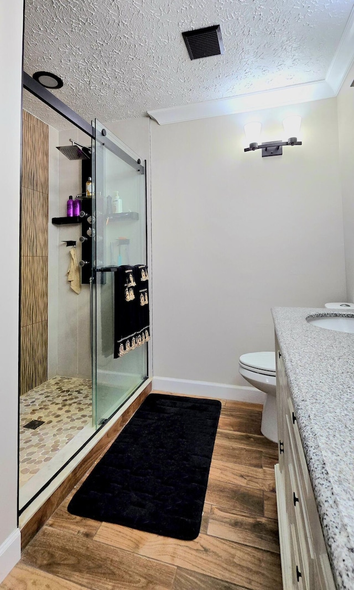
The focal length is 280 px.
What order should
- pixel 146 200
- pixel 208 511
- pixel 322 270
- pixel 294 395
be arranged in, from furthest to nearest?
pixel 146 200 > pixel 322 270 > pixel 208 511 > pixel 294 395

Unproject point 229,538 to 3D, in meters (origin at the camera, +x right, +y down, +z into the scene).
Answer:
(0.22, 1.01, 1.17)

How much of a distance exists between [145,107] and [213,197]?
0.93 meters

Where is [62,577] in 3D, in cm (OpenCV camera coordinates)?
(-41, 102, 102)

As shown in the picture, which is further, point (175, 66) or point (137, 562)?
point (175, 66)

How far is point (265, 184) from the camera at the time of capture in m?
2.23

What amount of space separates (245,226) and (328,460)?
83.5 inches

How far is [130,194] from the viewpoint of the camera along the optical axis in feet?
7.41

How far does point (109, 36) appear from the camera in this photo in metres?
1.59

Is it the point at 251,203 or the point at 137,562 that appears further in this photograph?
the point at 251,203

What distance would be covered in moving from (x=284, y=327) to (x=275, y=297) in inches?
51.4

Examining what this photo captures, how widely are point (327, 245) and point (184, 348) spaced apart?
4.61ft

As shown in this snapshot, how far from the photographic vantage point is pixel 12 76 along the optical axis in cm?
105

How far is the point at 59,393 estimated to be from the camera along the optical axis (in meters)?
2.41

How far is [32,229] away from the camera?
2486 mm

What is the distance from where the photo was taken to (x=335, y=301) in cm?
212

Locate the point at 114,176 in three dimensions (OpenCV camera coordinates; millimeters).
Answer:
(-450, -856, 2035)

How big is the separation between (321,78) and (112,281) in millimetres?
2059

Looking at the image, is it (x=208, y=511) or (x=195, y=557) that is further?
(x=208, y=511)

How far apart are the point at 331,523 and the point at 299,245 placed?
2.15 meters

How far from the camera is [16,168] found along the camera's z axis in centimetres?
108

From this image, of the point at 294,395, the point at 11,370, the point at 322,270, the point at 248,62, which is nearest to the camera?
the point at 294,395

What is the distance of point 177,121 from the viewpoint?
2.40 meters
